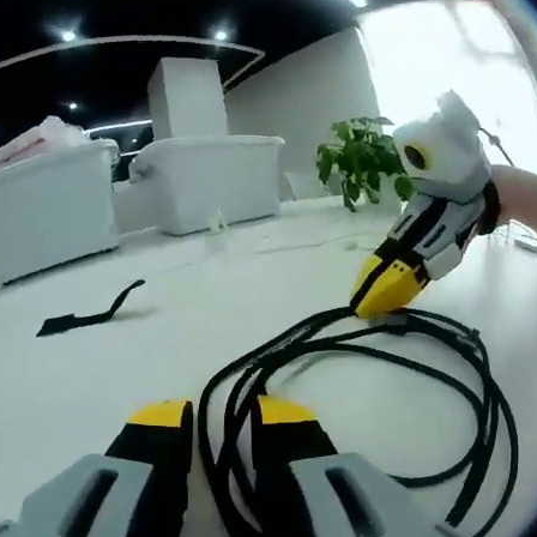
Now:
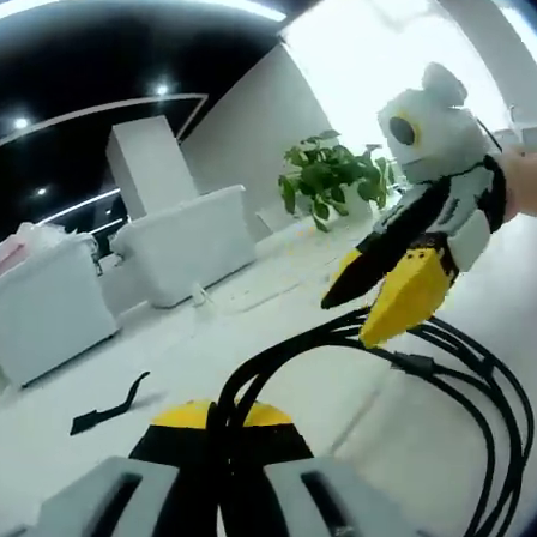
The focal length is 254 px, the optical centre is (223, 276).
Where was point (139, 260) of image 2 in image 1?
[161, 179]
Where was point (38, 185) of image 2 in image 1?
[70, 100]
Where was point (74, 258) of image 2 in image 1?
[93, 162]
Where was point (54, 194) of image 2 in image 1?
[83, 112]
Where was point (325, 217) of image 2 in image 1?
[355, 198]
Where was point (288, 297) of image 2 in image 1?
[308, 251]
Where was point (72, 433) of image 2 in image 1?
[40, 334]
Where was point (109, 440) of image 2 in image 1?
[80, 349]
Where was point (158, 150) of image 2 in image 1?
[202, 91]
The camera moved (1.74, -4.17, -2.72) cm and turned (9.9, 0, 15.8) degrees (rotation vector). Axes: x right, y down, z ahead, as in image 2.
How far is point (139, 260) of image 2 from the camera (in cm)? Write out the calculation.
Match in image 1: (161, 179)
Lens distortion: too large to triangulate
Depth by eye: about 63.1 cm
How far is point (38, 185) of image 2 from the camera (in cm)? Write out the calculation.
Match in image 1: (70, 100)
Lens distortion: too large to triangulate
Depth by eye: about 306.7 cm
